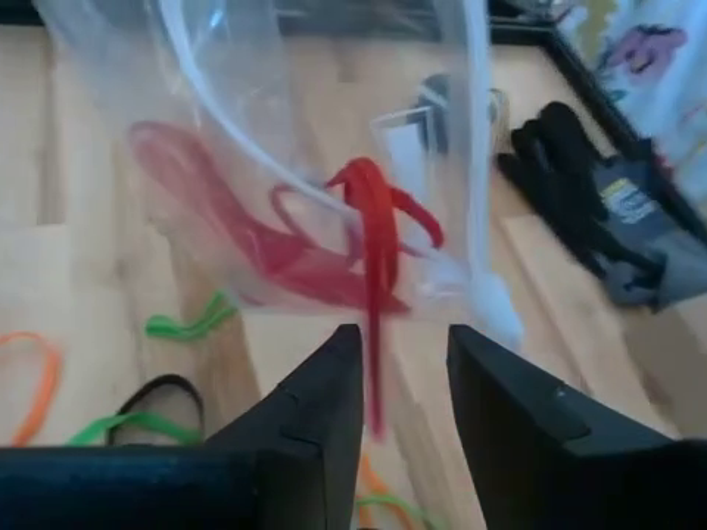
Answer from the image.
(1) how far away is the point at (178, 362) from the camera in this shot
I need it in metres. Reply in plain English.
Solution: 0.267 m from the camera.
(2) how far away is the point at (317, 103) from the camera in this shot
I need it in metres. Reply in plain English.
Solution: 0.407 m from the camera.
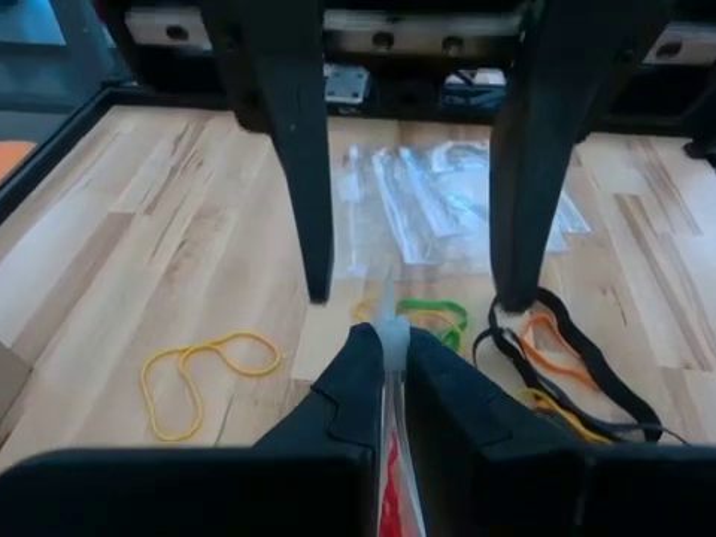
(3) how far away is the point at (492, 191) from the camera in this shot
I need it in metres. Reply in plain English.
Solution: 0.133 m from the camera.
(4) how far away is the point at (334, 157) from the camera in this shot
I need it in metres. Reply in plain English.
Solution: 0.536 m from the camera.
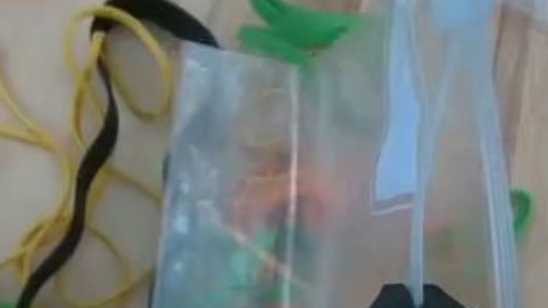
(5) how far away is the point at (169, 84) from the camera in this shot
I need it in metres. Reply in plain English.
Solution: 0.229 m from the camera.
(6) how far away is the point at (46, 272) from the camera in this shot
I need it in metres. Reply in plain English.
Solution: 0.188 m from the camera.
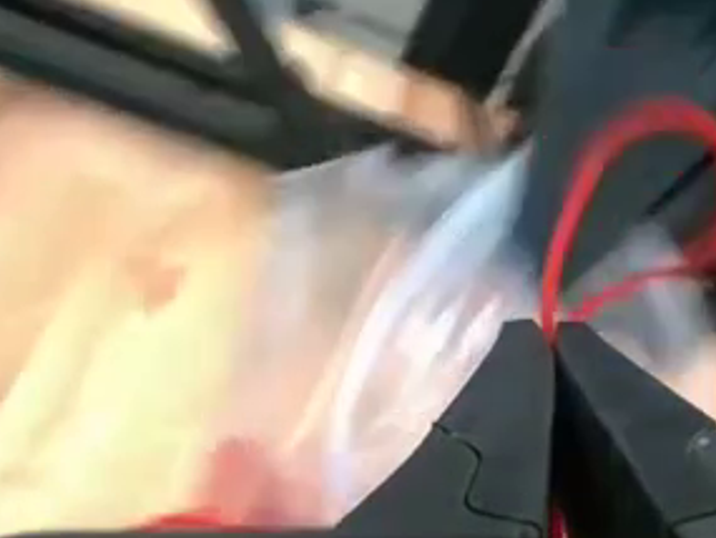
(7) how far away is the point at (257, 26) from the camera in this shot
I need it in metres. Reply in plain English.
Solution: 0.437 m from the camera.
(8) how far away is the point at (222, 212) from the camera in this shot
I need it in metres. Reply in plain English.
Solution: 0.451 m from the camera.
